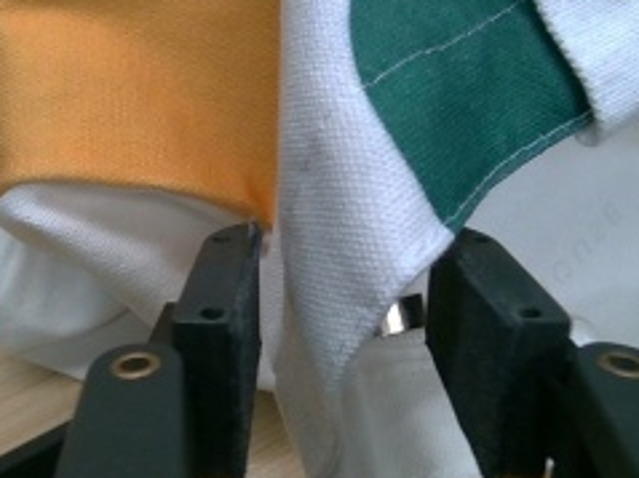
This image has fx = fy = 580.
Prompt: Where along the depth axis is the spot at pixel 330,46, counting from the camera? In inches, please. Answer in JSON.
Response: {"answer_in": 3.8}

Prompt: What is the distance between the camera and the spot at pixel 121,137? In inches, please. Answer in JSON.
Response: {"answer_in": 5.2}

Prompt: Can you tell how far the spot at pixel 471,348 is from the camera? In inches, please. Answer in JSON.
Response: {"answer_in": 3.3}

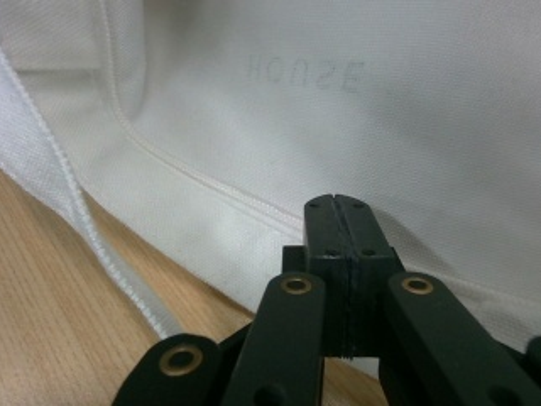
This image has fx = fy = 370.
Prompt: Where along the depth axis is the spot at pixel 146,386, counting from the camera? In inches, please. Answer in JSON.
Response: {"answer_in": 2.1}

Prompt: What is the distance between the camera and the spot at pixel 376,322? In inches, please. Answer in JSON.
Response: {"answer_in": 3.0}

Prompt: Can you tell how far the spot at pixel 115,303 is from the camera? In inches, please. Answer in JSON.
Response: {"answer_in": 4.3}

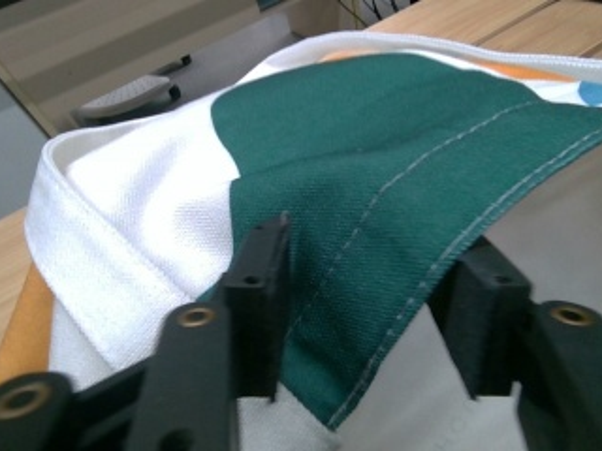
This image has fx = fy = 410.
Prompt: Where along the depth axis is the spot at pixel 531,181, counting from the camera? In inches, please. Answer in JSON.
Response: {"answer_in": 3.3}

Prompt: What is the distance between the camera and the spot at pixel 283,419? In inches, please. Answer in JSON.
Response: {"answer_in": 3.1}

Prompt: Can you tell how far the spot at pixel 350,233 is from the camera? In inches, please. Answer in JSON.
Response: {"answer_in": 3.5}

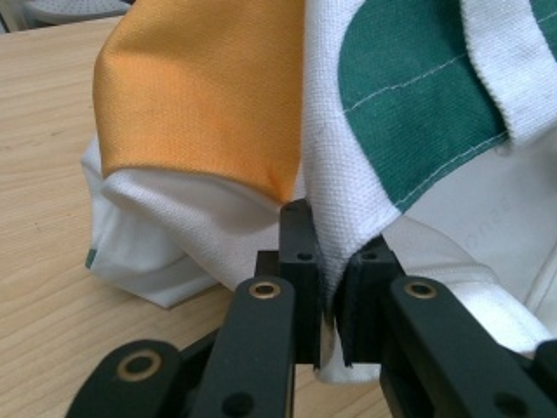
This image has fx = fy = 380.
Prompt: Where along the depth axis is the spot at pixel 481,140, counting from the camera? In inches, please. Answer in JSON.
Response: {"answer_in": 3.2}

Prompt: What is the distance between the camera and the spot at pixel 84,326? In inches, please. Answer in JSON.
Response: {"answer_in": 7.8}

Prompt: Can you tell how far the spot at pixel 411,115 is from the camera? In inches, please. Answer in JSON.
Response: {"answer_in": 3.2}

